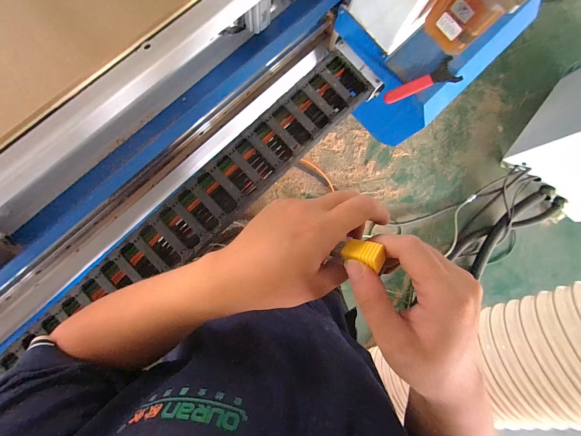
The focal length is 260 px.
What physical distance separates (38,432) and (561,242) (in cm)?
195.9

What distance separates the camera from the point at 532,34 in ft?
4.432

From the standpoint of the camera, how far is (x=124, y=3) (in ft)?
1.410

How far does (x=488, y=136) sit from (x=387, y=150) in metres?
0.597

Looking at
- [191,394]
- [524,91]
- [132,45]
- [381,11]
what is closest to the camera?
[191,394]

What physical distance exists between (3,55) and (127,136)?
21.9 cm

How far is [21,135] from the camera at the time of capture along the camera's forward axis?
1.306 feet

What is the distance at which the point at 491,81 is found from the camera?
56.40 inches

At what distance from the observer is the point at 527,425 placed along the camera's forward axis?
1.135 feet

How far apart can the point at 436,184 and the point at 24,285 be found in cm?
162.4

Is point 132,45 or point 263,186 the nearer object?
point 132,45

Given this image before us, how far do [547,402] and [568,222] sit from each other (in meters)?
1.520

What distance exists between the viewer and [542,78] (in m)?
1.381

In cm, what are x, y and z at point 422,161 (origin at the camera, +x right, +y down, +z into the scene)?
(70.5, -30.2, 137.5)

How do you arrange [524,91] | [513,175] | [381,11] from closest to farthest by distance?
1. [381,11]
2. [513,175]
3. [524,91]

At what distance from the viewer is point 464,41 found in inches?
20.26

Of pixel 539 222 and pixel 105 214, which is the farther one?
pixel 539 222

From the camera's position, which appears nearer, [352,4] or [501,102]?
[352,4]

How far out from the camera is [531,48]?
4.474 feet

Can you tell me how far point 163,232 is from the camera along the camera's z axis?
26.66 inches

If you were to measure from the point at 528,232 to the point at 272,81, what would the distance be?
1.517 m

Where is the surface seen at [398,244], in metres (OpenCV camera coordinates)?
(0.076, 0.018, 0.182)

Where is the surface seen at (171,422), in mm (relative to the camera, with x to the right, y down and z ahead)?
(-78, 134, 169)
